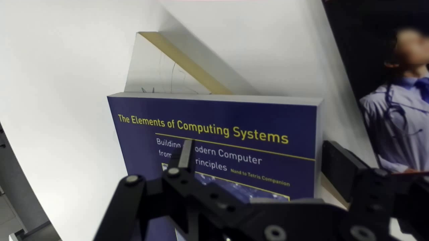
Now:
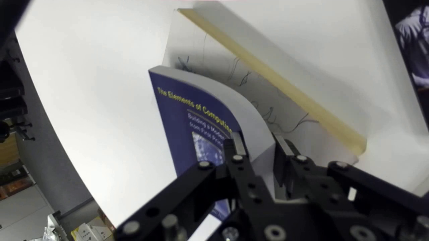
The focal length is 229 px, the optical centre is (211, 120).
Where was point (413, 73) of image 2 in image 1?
[379, 155]
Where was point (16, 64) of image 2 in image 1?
out of view
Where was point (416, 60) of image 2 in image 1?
[383, 141]
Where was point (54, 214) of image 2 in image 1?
[16, 233]
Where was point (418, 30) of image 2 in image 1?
[384, 109]
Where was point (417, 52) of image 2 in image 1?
[384, 132]
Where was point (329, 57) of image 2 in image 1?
hidden
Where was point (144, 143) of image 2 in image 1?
[102, 178]
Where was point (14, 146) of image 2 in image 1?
out of view
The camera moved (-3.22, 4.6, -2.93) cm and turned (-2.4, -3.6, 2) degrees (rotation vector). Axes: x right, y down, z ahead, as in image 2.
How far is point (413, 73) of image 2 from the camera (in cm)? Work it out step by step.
Match in image 1: (379, 155)
Lens distortion: small
Corrected for the turn = (379, 155) rotated by (2.4, 3.6, -2) degrees = (402, 140)
Disparity in y = 140 - 73 = 67 px
Pixels from centre = 140 - 120 = 20 px
Depth = (focal length * move down - pixels from centre * move ahead) / disparity = (229 * 4.6 - 20 * (-2.93)) / 67 = (1053.4 - (-58.6)) / 67 = 1112 / 67 = 16.6 cm
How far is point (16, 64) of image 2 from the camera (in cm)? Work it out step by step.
Match in image 1: out of view, so can't triangulate
Depth: about 313.3 cm
